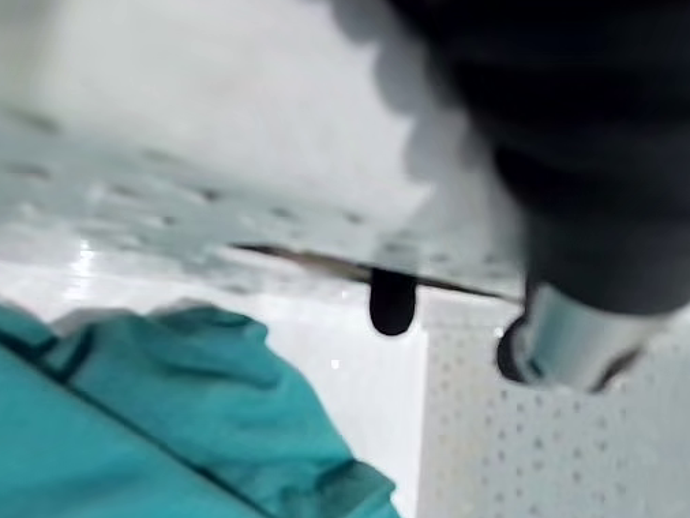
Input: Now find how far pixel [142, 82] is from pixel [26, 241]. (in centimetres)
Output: 7.6 centimetres
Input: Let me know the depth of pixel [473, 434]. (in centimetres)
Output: 22.0 centimetres
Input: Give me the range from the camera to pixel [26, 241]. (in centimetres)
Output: 9.5 centimetres
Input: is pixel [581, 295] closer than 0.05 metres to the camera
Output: nope
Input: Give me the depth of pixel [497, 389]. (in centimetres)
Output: 21.4 centimetres
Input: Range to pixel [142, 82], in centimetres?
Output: 4.1 centimetres
